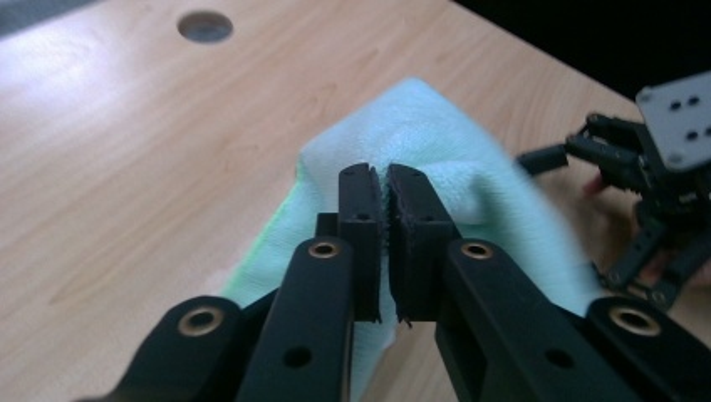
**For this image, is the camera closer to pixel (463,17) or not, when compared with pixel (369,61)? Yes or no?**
no

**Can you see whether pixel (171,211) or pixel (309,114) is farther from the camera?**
pixel (309,114)

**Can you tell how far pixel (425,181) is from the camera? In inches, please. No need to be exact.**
4

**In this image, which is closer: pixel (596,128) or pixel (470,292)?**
pixel (470,292)

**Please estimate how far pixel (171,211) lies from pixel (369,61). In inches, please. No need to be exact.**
9

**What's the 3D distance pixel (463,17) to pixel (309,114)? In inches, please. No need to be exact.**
10

